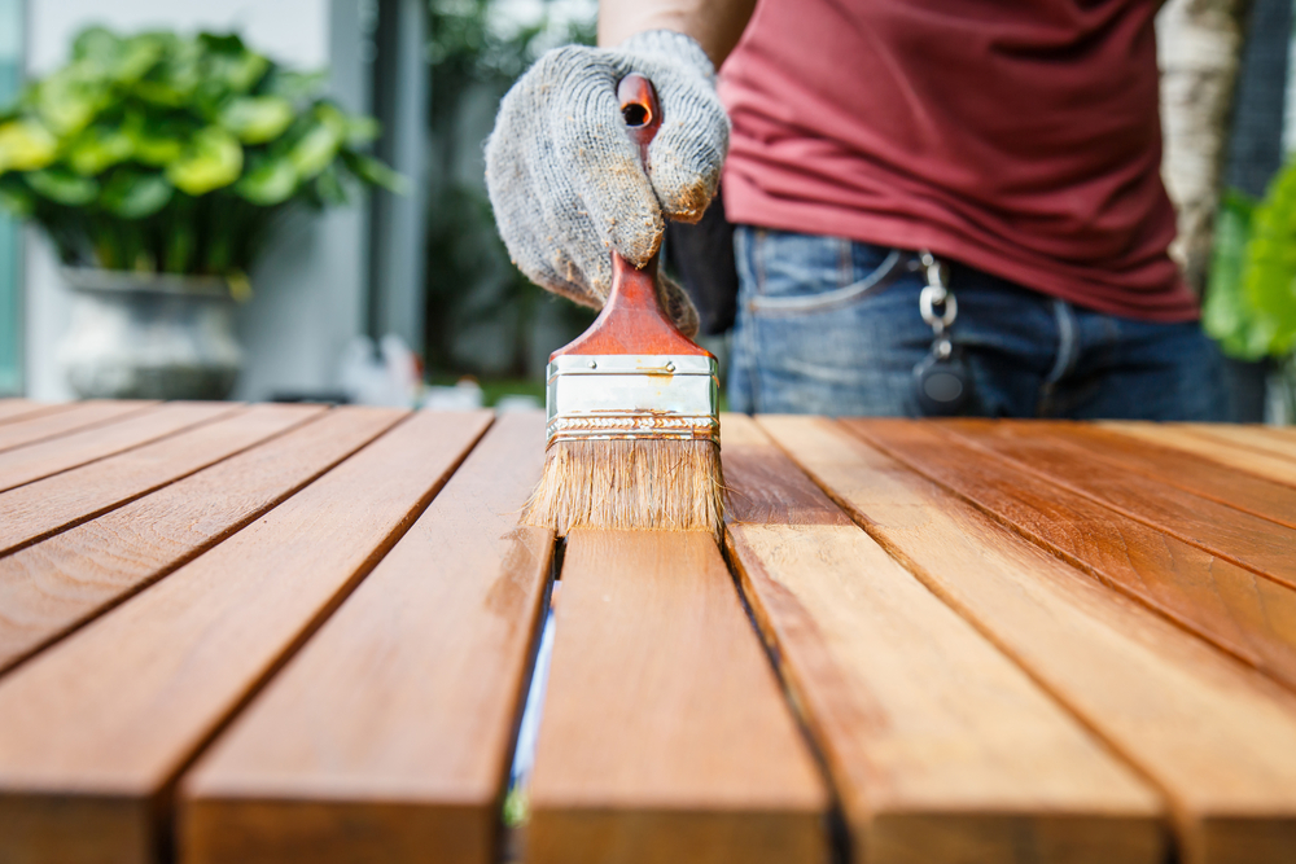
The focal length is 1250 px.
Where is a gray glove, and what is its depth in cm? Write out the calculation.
Location: (600, 167)
Endpoints: (543, 286), (670, 33)
Size in the image = √((670 − 543)² + (286 − 33)²) = 283 px
Actual size ≈ 13.2 cm
Depth = focal length × actual size ÷ size in the image = 1250 × 13.2 ÷ 283 = 58.3 cm
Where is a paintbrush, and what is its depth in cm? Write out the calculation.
Location: (631, 404)
Endpoints: (627, 529), (643, 78)
Size in the image = √((643 − 627)² + (529 − 78)²) = 451 px
Actual size ≈ 19.6 cm
Depth = focal length × actual size ÷ size in the image = 1250 × 19.6 ÷ 451 = 54.3 cm
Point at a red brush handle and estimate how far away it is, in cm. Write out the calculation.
Location: (627, 283)
Endpoints: (630, 352), (640, 75)
Size in the image = √((640 − 630)² + (352 − 75)²) = 277 px
Actual size ≈ 12.3 cm
Depth = focal length × actual size ÷ size in the image = 1250 × 12.3 ÷ 277 = 55.5 cm
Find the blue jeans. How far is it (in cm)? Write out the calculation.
Location: (997, 334)
Endpoints: (740, 311), (1222, 381)
Size in the image = √((1222 − 740)² + (381 − 311)²) = 487 px
Actual size ≈ 32.8 cm
Depth = focal length × actual size ÷ size in the image = 1250 × 32.8 ÷ 487 = 84.2 cm
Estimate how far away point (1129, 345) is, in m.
0.854
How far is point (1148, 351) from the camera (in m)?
0.866
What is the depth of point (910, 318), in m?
0.812
